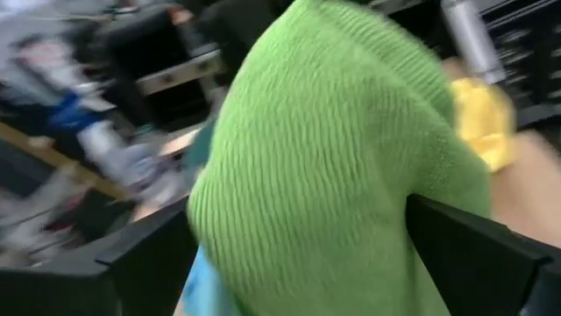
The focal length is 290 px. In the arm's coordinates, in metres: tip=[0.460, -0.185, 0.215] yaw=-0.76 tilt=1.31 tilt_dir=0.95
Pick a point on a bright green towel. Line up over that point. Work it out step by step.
Bright green towel: at (336, 140)
Going straight down, the gripper lands at: (309, 210)
Gap right in the image ≈ 0.021 m
Gap up in the image ≈ -0.006 m (measured parallel to the ground, though from here the point appears above the landing spot)
Image right, in the arm's axes = (cos(yaw), sin(yaw)) = (cos(-0.76), sin(-0.76)) = (0.725, -0.689)
Image up, in the arm's axes = (-sin(yaw), cos(yaw)) = (0.689, 0.725)
Move = gap right * image right + gap up * image up = 0.021 * (0.725, -0.689) + (-0.006) * (0.689, 0.725) = (0.011, -0.019) m
Goal = tip + move = (0.460, -0.185) + (0.011, -0.019) = (0.471, -0.204) m
Distance to move = sqrt(0.011^2 + (-0.019)^2) = 0.022 m
Lined up already (within 0.02 m)? 0.022 >= 0.02, so no
